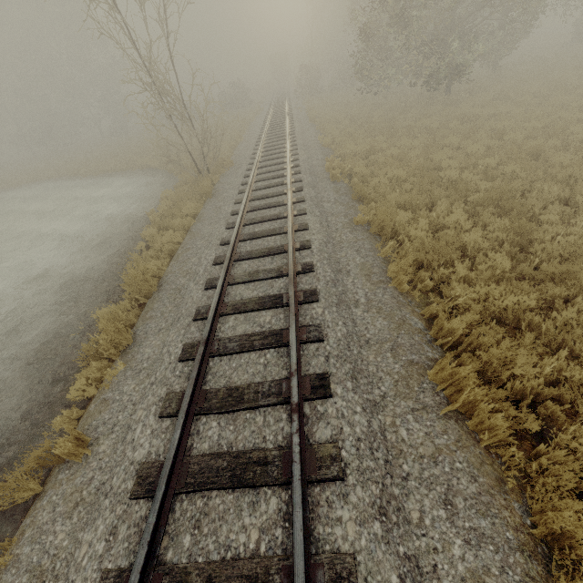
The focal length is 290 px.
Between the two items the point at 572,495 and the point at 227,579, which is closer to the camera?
the point at 227,579

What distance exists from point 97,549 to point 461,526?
3.74m

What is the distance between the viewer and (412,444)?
3453mm

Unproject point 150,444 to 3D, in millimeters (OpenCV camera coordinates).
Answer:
(-1894, 2053, 3922)

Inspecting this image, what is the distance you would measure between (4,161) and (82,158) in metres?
24.6

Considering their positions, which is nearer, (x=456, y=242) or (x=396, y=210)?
(x=456, y=242)

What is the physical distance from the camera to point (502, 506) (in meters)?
2.93

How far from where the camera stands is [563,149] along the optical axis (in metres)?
9.89

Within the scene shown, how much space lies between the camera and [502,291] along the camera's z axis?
513 cm

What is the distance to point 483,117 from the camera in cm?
1389

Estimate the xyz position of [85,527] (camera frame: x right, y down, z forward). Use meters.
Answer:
(-2.42, 2.78, 3.43)

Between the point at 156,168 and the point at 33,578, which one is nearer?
the point at 33,578

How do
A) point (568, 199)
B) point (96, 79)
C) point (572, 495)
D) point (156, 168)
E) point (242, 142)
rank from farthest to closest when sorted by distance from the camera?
point (96, 79), point (156, 168), point (242, 142), point (568, 199), point (572, 495)

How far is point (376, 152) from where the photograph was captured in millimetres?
12875

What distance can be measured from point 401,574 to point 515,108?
19.2m

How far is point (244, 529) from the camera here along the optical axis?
2.99m

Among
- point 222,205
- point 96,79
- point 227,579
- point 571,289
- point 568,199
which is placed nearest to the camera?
point 227,579

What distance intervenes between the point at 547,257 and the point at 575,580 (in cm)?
540

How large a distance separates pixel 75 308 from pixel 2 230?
45.4ft

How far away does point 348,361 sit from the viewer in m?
4.39

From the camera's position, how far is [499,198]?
7.83 metres

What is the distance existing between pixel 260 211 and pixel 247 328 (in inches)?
207
